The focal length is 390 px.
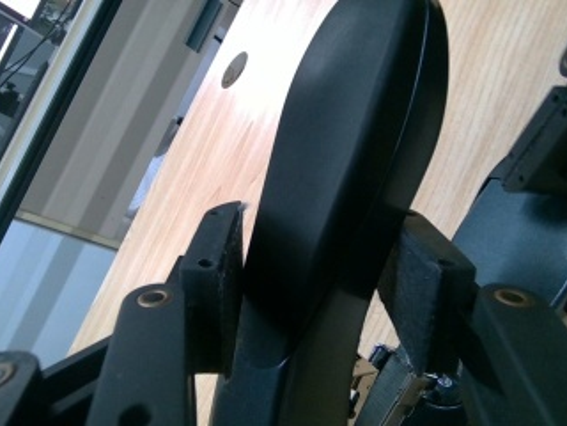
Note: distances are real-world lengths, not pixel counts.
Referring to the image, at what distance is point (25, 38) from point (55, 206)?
0.875 metres

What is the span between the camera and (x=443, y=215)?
0.647 ft

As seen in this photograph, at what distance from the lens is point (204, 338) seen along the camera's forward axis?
76 mm

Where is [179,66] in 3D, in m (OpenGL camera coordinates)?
(-0.419, 0.590, -1.535)

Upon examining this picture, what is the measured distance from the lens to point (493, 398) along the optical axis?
0.062m

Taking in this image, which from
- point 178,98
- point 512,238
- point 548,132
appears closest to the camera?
point 548,132

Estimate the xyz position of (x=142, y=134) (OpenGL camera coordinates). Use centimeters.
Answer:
(-55.4, 31.0, -149.3)

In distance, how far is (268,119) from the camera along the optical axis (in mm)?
358

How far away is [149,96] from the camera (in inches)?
58.54

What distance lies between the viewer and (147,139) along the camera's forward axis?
1.507 metres

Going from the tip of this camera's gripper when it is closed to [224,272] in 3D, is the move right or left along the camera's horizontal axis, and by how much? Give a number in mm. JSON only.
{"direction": "left", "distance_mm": 18}

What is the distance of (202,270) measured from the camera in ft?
0.237

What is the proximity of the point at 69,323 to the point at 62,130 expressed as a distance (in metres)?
0.689

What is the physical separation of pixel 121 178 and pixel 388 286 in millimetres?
1522

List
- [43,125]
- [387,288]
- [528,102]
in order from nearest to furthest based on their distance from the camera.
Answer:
[387,288], [528,102], [43,125]

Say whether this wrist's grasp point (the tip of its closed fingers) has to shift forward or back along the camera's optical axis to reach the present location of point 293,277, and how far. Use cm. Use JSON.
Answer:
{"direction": "back", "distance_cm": 3.4}

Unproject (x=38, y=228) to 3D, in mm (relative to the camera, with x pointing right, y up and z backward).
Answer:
(-818, -50, -1250)

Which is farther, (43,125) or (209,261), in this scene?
(43,125)

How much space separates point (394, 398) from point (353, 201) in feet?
0.332

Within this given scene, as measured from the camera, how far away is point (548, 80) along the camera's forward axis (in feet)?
0.603

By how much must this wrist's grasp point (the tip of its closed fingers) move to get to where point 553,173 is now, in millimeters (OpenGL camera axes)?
(85, 21, -18)

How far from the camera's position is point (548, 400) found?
0.159ft

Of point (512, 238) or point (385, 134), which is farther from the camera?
point (512, 238)

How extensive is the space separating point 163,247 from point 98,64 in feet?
4.004

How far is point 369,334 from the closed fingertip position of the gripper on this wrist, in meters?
0.112

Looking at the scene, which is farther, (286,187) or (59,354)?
(59,354)

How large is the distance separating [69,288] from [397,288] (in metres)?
1.495
